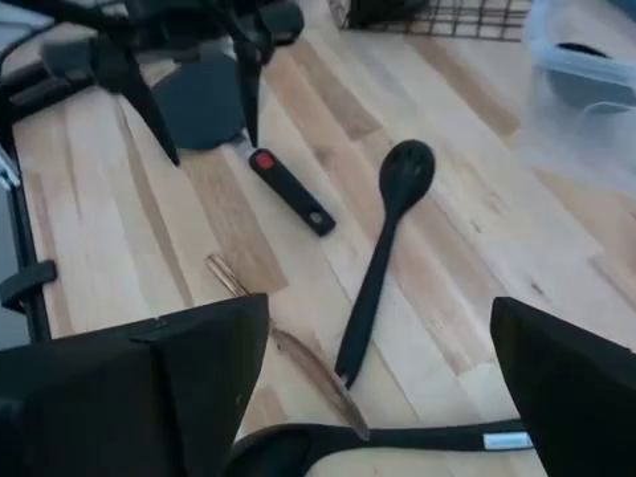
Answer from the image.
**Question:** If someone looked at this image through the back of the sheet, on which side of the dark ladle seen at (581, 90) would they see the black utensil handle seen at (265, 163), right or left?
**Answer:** right

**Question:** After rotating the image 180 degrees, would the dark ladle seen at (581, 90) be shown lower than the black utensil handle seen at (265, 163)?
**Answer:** yes

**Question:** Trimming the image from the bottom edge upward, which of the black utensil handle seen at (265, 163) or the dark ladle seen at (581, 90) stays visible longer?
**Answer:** the dark ladle

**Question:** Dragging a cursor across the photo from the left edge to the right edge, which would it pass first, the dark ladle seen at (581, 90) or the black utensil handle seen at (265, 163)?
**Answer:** the black utensil handle

